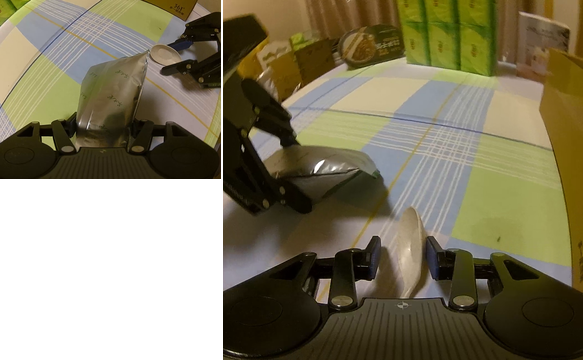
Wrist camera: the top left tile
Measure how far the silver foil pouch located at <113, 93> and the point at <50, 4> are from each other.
Roughly 32.3 centimeters.

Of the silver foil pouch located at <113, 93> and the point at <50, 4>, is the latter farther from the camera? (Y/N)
Y.

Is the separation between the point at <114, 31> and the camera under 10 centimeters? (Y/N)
N.

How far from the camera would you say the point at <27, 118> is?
Roughly 16.8 centimeters.

